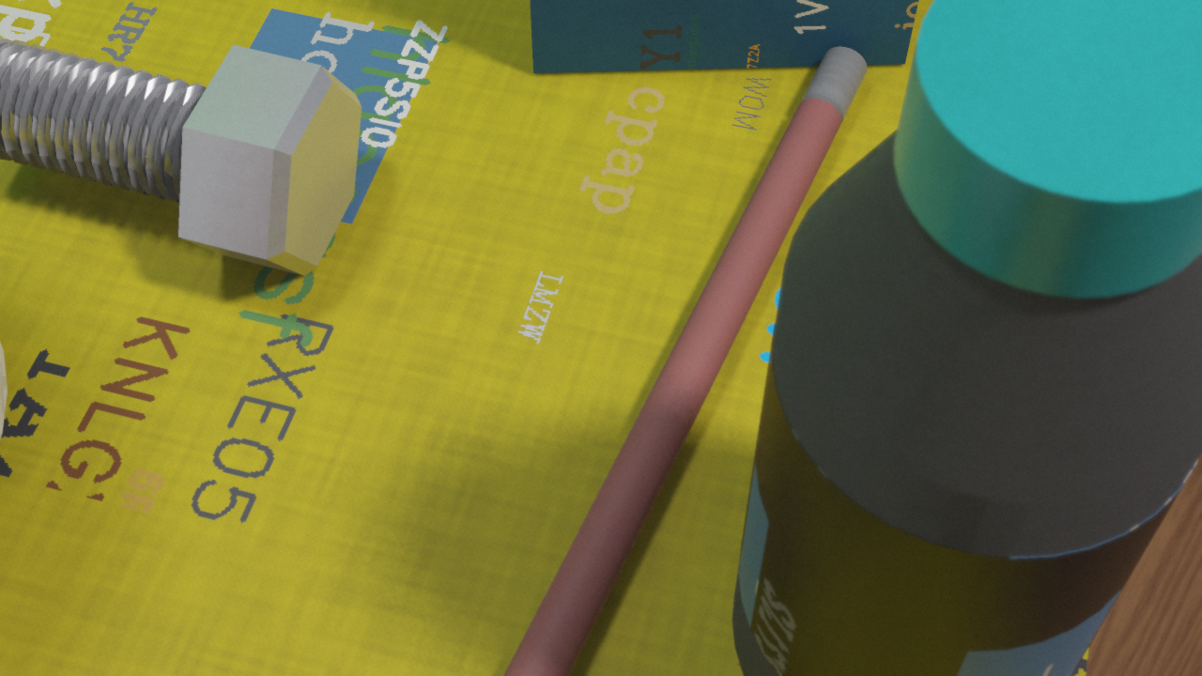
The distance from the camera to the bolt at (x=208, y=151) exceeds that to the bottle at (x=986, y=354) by 9.7 centimeters.
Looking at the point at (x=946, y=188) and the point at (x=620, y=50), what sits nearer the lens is the point at (x=946, y=188).
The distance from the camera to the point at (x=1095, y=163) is 13.4 centimeters.
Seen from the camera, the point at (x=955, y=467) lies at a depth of 15.4 centimeters.
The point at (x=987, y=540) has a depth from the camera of 16.2 centimeters.
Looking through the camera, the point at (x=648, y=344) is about 26.0 centimeters away.
